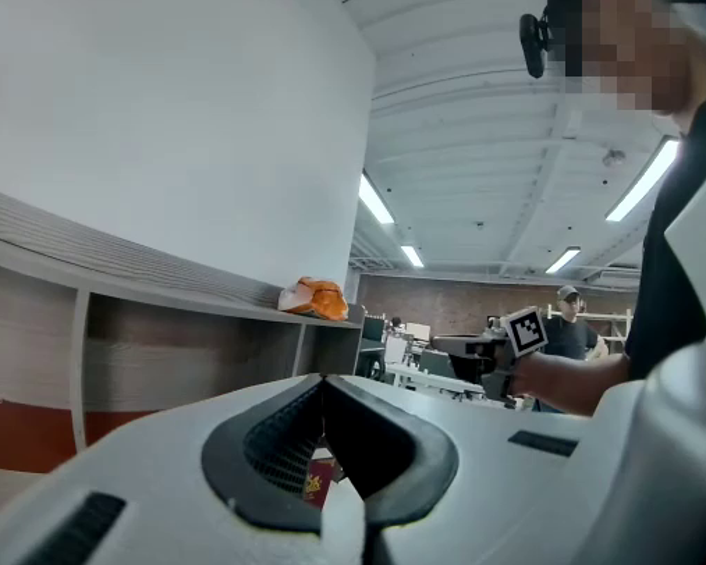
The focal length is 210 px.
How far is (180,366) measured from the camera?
0.28m

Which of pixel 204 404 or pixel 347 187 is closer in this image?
pixel 204 404

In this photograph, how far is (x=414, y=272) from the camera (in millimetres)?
4757

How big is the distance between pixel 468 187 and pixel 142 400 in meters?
2.96

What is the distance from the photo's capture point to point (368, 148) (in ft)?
6.31

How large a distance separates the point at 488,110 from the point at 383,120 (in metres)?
0.87

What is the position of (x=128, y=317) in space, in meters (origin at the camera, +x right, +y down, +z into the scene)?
(-0.319, 0.058, 0.202)

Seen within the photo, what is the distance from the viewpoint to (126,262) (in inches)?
7.39

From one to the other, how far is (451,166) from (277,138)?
2.18 m

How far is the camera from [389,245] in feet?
14.44

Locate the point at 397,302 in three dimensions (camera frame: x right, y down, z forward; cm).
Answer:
(101.5, 46.0, 479.5)

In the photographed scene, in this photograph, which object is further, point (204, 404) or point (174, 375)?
point (174, 375)

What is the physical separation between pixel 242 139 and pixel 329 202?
12.90 inches

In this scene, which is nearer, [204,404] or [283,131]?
[204,404]

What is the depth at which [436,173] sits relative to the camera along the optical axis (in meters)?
2.13

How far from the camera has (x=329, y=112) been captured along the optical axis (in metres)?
0.58

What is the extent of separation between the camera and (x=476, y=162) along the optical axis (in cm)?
183.4

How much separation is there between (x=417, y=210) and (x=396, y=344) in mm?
1897

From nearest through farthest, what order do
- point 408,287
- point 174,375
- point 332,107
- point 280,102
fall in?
point 174,375
point 280,102
point 332,107
point 408,287

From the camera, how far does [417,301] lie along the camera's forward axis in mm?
4690

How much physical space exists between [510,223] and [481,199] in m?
0.81

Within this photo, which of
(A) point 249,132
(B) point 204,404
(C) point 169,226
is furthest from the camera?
(A) point 249,132

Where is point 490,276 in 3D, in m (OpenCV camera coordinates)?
(3.065, -0.109, 4.361)
